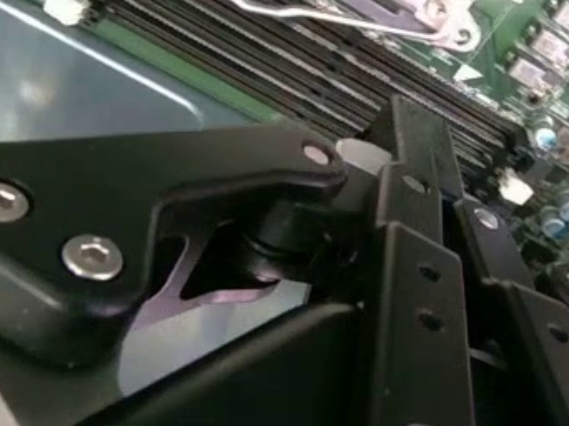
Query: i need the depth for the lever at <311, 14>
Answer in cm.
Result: Approximately 19.9 centimetres.
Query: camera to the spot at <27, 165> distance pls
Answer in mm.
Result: Approximately 85 millimetres.
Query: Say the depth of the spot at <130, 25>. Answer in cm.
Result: Approximately 21.1 centimetres.
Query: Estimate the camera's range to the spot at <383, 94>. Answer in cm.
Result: Approximately 21.0 centimetres.
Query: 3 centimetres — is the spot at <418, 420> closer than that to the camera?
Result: No.
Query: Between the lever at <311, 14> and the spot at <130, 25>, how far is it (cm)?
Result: Approximately 5.8 centimetres.
